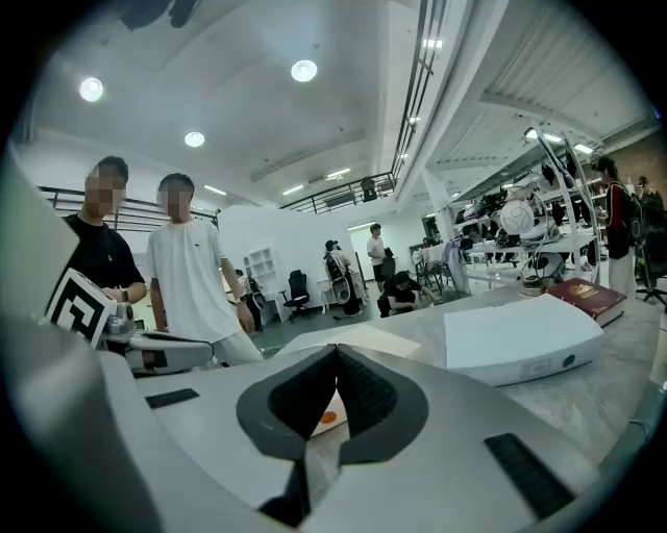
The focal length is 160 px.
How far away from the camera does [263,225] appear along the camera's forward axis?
13.091 ft

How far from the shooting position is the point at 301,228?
152.30 inches

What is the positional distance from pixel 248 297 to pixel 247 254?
1427mm

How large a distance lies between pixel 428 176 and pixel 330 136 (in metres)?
4.820

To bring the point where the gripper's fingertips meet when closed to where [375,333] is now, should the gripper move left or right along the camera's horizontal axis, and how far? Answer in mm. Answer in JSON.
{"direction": "right", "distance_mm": 119}

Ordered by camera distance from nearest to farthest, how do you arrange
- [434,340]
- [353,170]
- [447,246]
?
[434,340] < [447,246] < [353,170]

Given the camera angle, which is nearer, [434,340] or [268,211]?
[434,340]

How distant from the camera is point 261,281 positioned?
395.5cm

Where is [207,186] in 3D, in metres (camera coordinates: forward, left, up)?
(4.763, 5.096, 3.218)

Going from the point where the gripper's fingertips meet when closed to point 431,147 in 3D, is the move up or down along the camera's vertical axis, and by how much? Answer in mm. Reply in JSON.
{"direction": "up", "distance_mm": 1939}

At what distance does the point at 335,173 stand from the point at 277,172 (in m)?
2.821

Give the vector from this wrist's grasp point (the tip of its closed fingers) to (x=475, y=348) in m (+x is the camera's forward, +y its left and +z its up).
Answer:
(0.110, -0.265, -0.096)

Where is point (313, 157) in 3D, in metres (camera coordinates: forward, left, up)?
(6.099, 1.061, 4.912)

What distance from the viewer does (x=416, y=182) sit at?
10.160ft

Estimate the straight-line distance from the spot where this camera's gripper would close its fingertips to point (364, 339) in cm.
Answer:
35.0

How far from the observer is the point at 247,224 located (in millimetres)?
4069

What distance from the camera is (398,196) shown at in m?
4.499

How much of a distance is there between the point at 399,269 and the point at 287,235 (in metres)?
4.214

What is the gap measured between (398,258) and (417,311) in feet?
18.244

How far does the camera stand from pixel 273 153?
204.14 inches

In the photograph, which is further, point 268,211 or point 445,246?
point 268,211

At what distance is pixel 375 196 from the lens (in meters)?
5.219

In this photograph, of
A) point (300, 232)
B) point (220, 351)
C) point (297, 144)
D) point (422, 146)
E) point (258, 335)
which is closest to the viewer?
point (220, 351)

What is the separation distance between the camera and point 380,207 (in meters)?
4.998

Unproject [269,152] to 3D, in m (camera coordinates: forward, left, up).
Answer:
(5.049, 2.642, 4.528)

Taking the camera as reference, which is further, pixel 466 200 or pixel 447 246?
pixel 466 200

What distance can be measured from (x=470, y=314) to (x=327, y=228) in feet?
12.138
